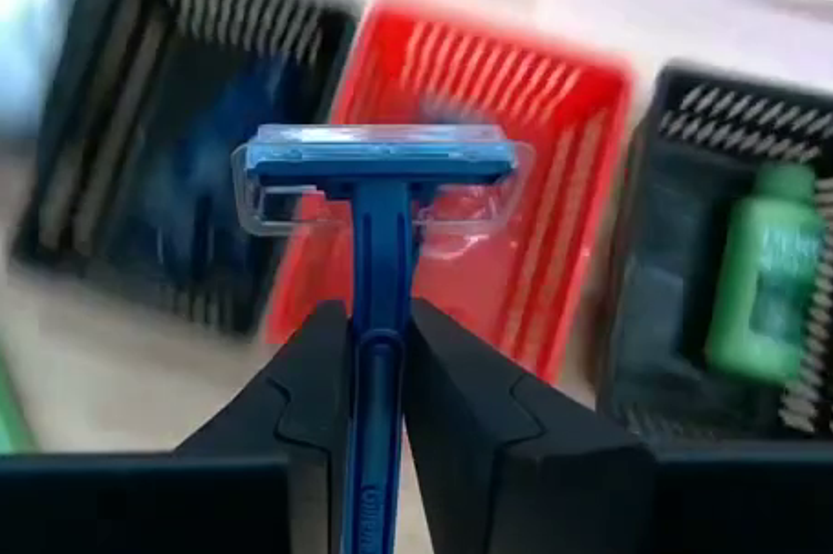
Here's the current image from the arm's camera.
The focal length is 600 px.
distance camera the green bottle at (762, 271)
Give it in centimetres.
roughly 26.3 cm
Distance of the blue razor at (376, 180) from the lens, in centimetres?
roughly 9.7 cm
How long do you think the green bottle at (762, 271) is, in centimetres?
roughly 10.0 cm
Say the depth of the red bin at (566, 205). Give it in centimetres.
roughly 26.2 cm
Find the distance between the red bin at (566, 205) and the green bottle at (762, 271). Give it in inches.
roughly 3.7 in
